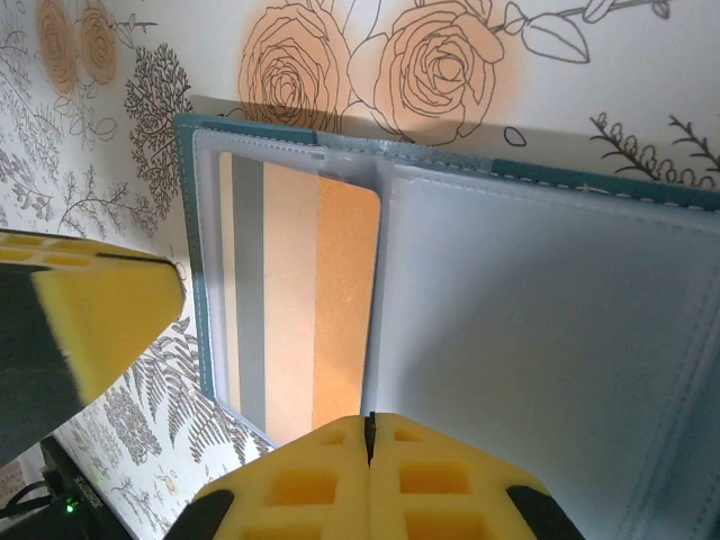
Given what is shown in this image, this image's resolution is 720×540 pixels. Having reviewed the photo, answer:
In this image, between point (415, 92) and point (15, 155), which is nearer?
point (415, 92)

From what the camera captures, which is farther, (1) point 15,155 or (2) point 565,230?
(1) point 15,155

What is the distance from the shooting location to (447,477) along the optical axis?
7.1 cm

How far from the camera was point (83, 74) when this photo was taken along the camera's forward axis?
0.18m

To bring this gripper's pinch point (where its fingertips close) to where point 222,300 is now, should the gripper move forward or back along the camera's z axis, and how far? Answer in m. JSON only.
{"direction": "forward", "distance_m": 0.048}

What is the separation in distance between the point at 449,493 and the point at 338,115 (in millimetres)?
81

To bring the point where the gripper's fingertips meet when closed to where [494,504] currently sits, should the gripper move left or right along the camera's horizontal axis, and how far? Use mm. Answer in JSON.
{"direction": "right", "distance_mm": 16}

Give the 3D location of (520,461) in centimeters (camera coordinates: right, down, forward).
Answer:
(2.8, 3.5, 7.9)

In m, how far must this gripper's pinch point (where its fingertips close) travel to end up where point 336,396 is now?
0.01

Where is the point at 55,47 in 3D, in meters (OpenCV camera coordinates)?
(-0.133, -0.096, 0.188)

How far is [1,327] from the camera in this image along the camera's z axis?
0.10 metres

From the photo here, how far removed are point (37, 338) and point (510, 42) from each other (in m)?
0.12

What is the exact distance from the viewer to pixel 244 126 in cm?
11.8

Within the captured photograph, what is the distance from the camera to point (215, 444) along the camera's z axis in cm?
19.1

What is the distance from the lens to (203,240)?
0.14 m

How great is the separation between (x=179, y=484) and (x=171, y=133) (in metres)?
0.18

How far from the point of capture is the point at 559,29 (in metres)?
0.07

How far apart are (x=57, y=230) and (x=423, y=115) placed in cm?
24.8

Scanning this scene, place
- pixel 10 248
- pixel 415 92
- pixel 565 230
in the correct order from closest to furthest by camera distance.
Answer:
pixel 565 230 < pixel 415 92 < pixel 10 248

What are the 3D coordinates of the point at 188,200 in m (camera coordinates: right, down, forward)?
(-0.058, -0.023, 0.145)

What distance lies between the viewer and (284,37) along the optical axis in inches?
4.15

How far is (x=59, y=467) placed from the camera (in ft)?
1.31

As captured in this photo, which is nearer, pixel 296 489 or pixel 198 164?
pixel 296 489

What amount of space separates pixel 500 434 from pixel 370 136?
2.60 inches

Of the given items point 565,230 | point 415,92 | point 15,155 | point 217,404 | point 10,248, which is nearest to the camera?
point 565,230

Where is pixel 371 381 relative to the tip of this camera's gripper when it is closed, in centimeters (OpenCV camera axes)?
(0.1, -1.1, 0.2)

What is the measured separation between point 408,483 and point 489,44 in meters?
0.07
